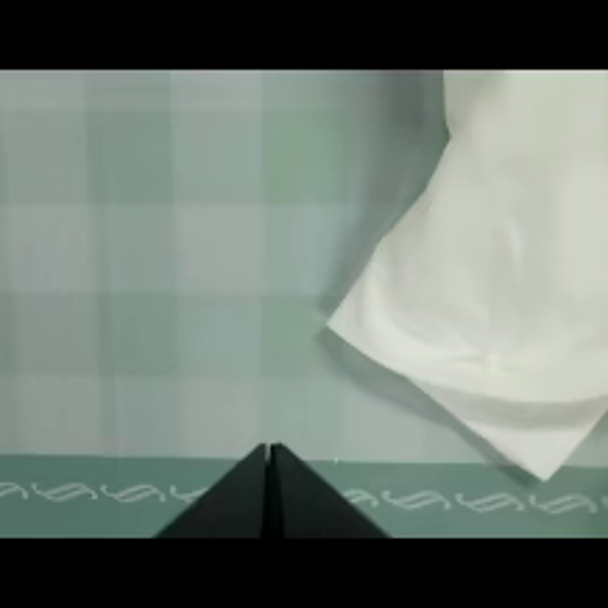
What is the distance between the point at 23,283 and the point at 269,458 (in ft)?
0.64

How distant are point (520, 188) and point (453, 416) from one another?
0.12 meters

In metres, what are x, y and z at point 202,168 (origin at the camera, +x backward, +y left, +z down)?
(-0.310, 0.049, -0.065)

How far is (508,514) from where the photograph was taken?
0.34 m

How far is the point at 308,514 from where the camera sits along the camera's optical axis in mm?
140

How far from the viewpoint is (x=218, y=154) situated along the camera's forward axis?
0.31 meters

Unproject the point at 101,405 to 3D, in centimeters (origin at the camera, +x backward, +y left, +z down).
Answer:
(-32.2, 10.4, 5.3)

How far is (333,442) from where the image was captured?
0.33 meters

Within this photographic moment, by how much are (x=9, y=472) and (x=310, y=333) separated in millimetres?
176

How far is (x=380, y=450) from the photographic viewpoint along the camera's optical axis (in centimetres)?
32.7

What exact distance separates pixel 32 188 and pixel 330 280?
0.15m

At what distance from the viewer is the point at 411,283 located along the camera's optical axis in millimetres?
317

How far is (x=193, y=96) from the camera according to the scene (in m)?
0.31

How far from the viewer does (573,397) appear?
312 mm

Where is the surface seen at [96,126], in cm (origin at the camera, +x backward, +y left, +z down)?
(-30.6, 10.0, -8.5)

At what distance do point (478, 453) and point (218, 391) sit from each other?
0.447 feet

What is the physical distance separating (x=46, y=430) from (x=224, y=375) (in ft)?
0.32

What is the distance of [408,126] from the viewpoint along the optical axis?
31.0 cm
